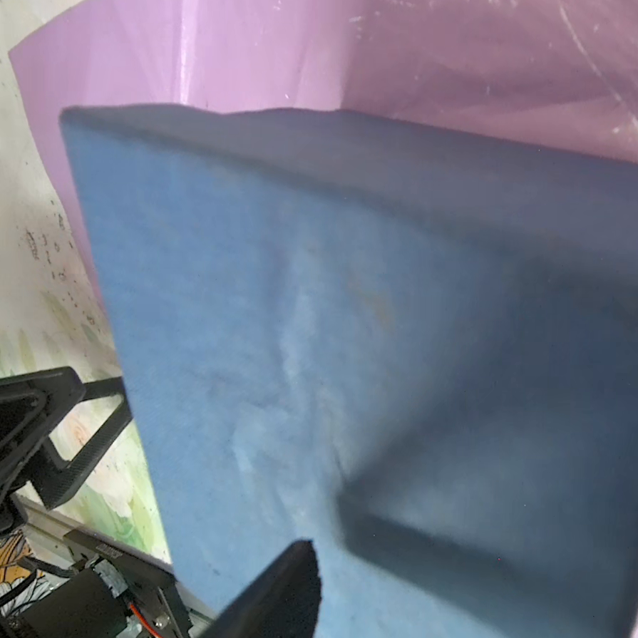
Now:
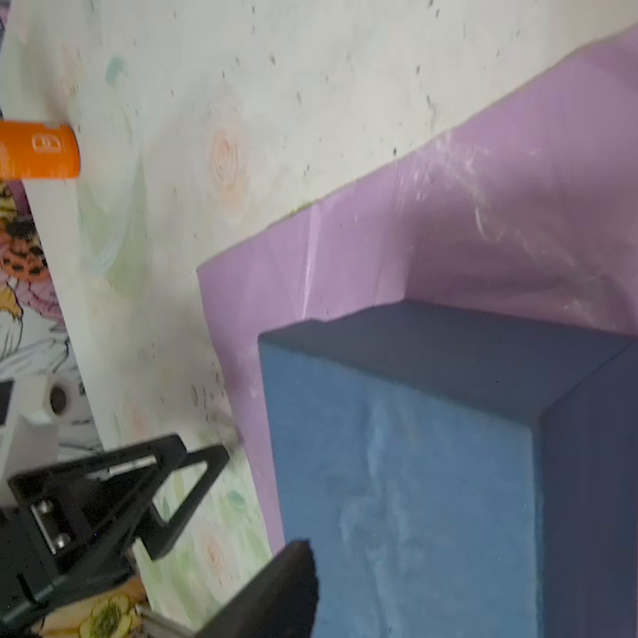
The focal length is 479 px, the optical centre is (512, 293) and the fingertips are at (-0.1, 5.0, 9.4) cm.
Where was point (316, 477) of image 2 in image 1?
[191, 372]
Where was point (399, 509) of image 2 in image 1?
[340, 436]
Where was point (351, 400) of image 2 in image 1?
[247, 239]
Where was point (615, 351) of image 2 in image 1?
out of view
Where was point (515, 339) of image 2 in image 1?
[548, 164]
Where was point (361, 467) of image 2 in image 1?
[271, 362]
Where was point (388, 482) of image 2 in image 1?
[320, 392]
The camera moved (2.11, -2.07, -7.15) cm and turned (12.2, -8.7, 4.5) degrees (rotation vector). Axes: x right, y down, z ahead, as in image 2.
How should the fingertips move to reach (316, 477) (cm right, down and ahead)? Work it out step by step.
In image 1: (191, 372)
Lens distortion: small
With the camera's turn undone = (191, 372) rotated by (-12.2, 8.7, -4.5) degrees = (282, 493)
Shift in x = 282 - 316 = -34 px
Pixels from centre = 282 - 512 = -230 px
Depth = (focal length * move right - pixels from centre * move ahead) / shift = (479 * 2.11 - (-230) * (-7.15)) / (-34) = (1010.69 - 1644.5) / (-34) = -633.81 / (-34) = 18.6 cm
Right of the camera: about -7.6 cm
Down from the camera: about 6.6 cm
Offset = (right, down, depth) - fingertips = (-7.6, 6.6, 18.6) - (-0.1, 5.0, 9.4) = (-7.5, 1.6, 9.2) cm
Would closing now pinch that exact spot? no
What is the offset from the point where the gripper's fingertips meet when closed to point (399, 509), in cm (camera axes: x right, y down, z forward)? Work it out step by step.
In image 1: (340, 436)
Lens distortion: small, but non-square pixels can throw off triangulation
Depth by eye: about 15.3 cm
Right of the camera: about -3.6 cm
Down from the camera: about 6.4 cm
Offset = (right, down, depth) - fingertips = (-3.6, 6.4, 15.3) - (-0.1, 5.0, 9.4) = (-3.5, 1.4, 5.9) cm
Would closing now pinch that exact spot? no
